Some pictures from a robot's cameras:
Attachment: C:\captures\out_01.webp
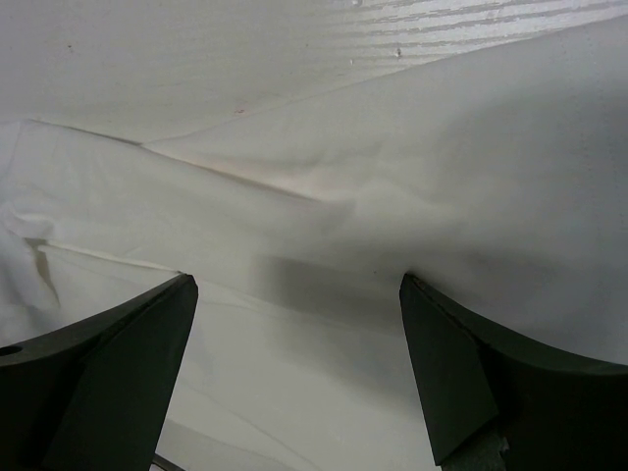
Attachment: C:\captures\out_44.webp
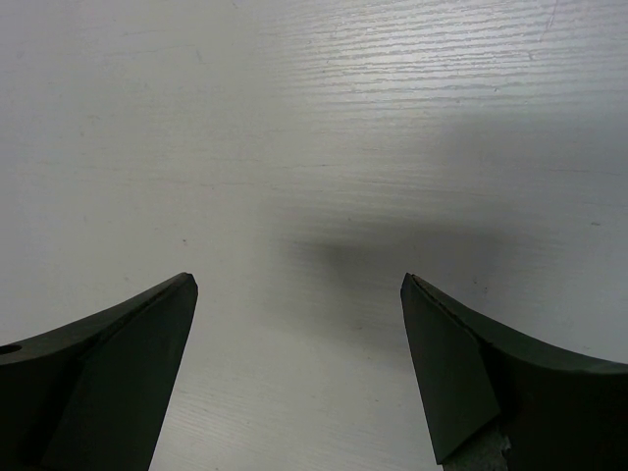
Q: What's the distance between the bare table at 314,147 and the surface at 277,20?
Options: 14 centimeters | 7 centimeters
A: 7 centimeters
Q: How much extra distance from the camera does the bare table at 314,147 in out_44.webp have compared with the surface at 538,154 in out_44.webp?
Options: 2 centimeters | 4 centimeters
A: 4 centimeters
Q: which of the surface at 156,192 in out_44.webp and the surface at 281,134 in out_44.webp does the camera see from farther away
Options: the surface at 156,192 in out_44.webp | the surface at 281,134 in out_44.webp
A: the surface at 156,192 in out_44.webp
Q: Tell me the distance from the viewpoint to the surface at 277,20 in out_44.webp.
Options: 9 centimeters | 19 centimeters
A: 19 centimeters
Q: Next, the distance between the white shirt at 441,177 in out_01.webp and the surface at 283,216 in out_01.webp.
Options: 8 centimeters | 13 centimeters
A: 8 centimeters
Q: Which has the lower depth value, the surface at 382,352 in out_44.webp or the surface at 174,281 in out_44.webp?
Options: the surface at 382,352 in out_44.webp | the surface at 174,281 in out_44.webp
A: the surface at 174,281 in out_44.webp
